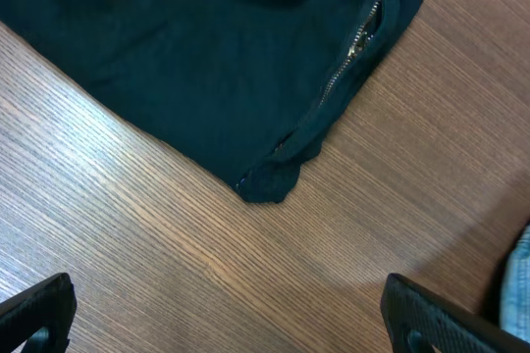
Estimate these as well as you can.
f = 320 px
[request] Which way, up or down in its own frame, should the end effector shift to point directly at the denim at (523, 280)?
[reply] down
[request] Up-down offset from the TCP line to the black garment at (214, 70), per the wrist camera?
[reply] up 45 millimeters
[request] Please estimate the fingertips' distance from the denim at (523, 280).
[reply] around 276 millimeters
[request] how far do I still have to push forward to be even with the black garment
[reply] around 134 millimeters
